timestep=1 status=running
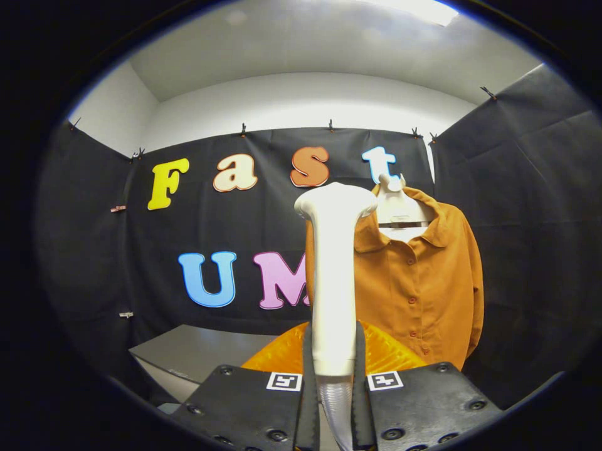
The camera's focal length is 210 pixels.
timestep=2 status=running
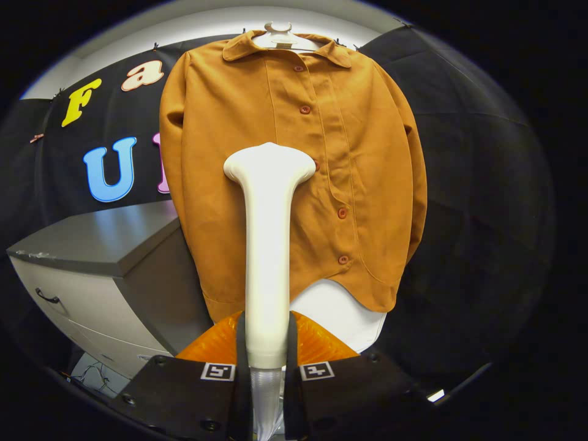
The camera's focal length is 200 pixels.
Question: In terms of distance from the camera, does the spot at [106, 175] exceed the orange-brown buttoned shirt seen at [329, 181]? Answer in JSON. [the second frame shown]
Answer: {"estimate": true}

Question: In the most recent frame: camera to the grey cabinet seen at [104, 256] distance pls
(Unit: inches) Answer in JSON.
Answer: {"estimate_in": 4.5}

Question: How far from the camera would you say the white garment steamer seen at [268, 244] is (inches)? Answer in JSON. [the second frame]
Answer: {"estimate_in": 5.3}

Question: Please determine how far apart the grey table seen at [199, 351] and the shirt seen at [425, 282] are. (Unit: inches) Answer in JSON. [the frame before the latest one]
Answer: {"estimate_in": 23.9}

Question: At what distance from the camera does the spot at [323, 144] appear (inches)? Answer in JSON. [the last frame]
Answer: {"estimate_in": 10.4}

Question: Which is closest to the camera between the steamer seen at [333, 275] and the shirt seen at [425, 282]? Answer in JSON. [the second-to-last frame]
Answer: {"estimate": "steamer"}

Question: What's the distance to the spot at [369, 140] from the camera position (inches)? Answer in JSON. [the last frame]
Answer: {"estimate_in": 11.0}

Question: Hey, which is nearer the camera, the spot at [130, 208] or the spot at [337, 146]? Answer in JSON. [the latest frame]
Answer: {"estimate": "spot at [337, 146]"}

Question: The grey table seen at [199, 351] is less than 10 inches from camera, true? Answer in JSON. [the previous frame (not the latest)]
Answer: {"estimate": false}

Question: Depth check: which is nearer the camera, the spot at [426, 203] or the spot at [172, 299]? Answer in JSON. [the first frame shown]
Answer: {"estimate": "spot at [426, 203]"}

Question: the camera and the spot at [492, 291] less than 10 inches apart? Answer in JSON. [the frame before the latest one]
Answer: {"estimate": false}

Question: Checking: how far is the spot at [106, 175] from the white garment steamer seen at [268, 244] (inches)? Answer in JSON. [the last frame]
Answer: {"estimate_in": 37.2}

